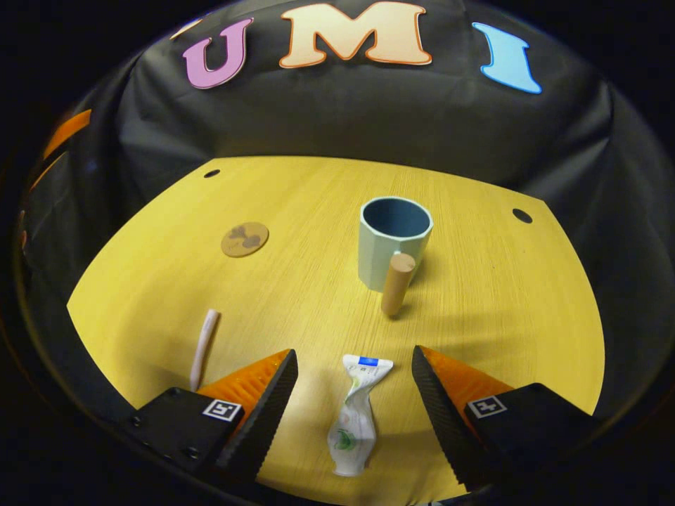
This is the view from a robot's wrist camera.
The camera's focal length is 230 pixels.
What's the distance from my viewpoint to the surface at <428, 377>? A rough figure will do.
About 10 cm from the camera.
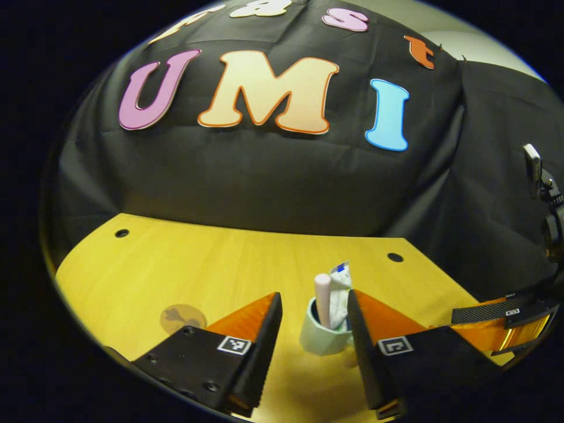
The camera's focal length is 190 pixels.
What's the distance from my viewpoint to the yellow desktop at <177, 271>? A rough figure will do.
About 33 cm from the camera.
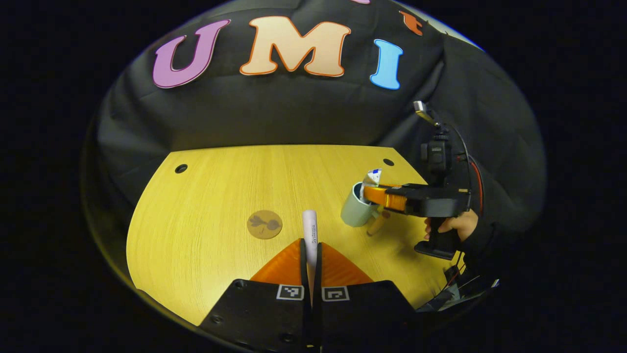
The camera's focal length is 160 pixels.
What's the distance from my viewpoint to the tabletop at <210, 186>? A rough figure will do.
About 39 cm from the camera.
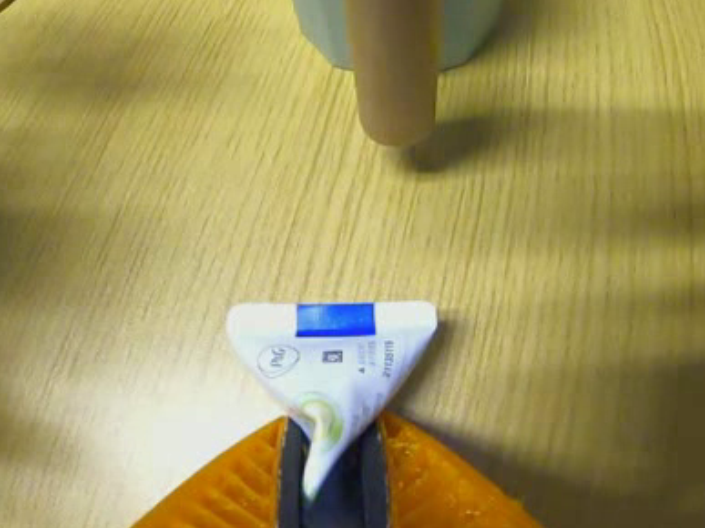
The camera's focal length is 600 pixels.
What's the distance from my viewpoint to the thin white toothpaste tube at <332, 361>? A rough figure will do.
About 14 cm from the camera.
